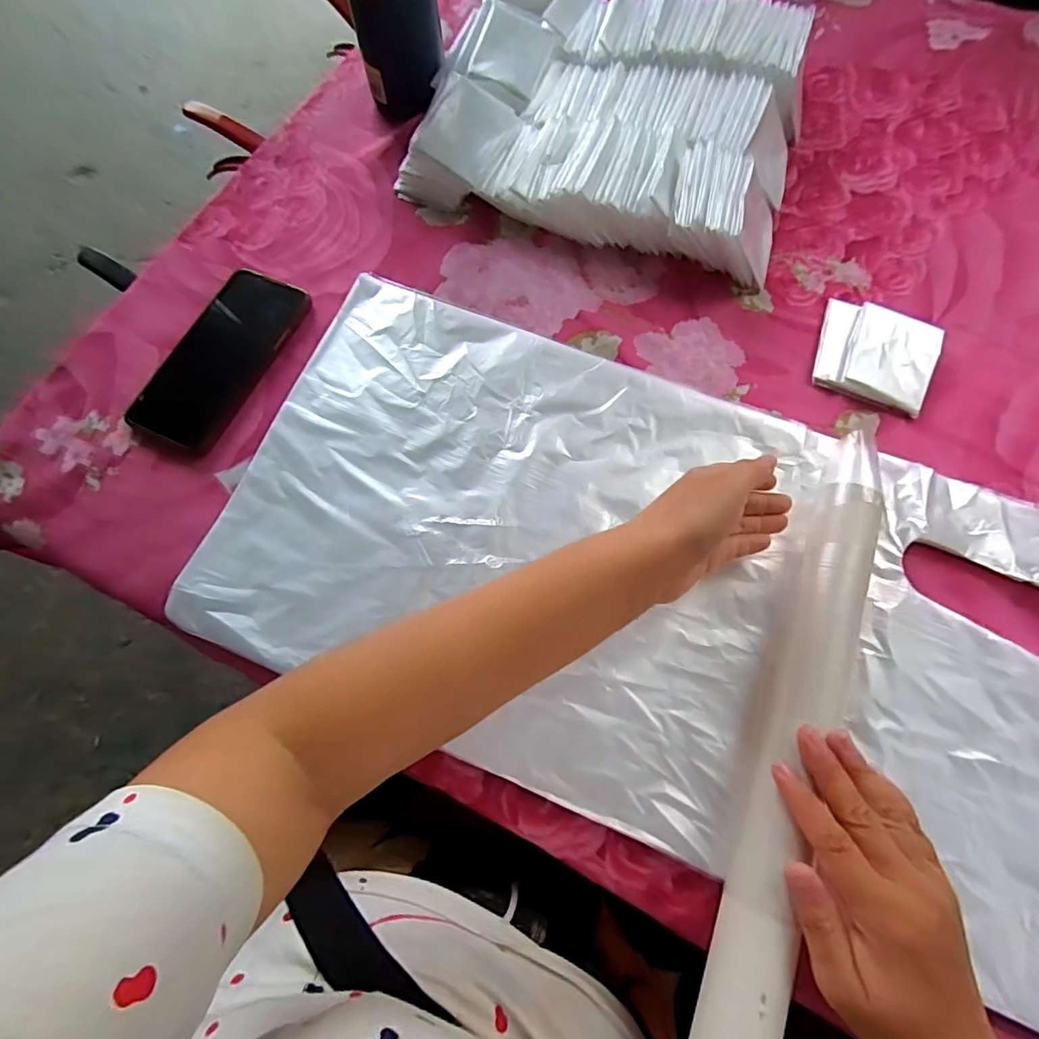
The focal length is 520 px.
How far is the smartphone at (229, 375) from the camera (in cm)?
41.5
